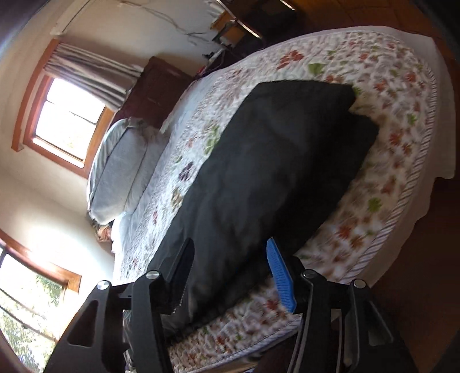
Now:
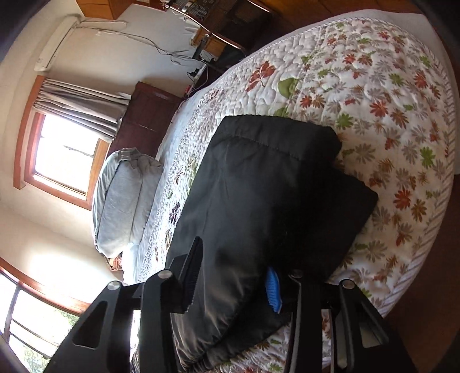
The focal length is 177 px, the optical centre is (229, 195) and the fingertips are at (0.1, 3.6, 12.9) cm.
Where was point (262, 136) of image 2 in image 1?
[303, 89]
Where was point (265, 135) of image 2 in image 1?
[306, 88]
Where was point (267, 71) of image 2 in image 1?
[296, 56]
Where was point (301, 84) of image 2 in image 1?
[326, 68]
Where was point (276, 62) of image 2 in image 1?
[304, 51]
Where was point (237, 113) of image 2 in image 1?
[272, 80]
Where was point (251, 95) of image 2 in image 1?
[282, 71]
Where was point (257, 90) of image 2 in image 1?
[287, 68]
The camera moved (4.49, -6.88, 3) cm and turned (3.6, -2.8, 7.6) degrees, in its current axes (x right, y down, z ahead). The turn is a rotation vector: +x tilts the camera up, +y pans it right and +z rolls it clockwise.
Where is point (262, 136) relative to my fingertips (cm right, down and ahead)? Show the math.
Same point in image 1: (303, 89)
Lens distortion: too large to triangulate
Depth ≈ 14.0 cm
Right of the camera ≈ 2.7 cm
Down from the camera ≈ -4.9 cm
Offset = (right, down, depth) - fingertips = (2.7, -4.9, 14.0) - (0.1, 3.6, 12.9) = (2.6, -8.5, 1.1) cm
Between the fingers? no
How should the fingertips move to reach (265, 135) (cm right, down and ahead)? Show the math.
Same point in image 1: (306, 88)
Lens distortion: too large to triangulate
Depth ≈ 13.8 cm
Right of the camera ≈ 2.9 cm
Down from the camera ≈ -5.0 cm
Offset = (right, down, depth) - fingertips = (2.9, -5.0, 13.8) - (0.1, 3.6, 12.9) = (2.8, -8.6, 0.9) cm
Between the fingers? no
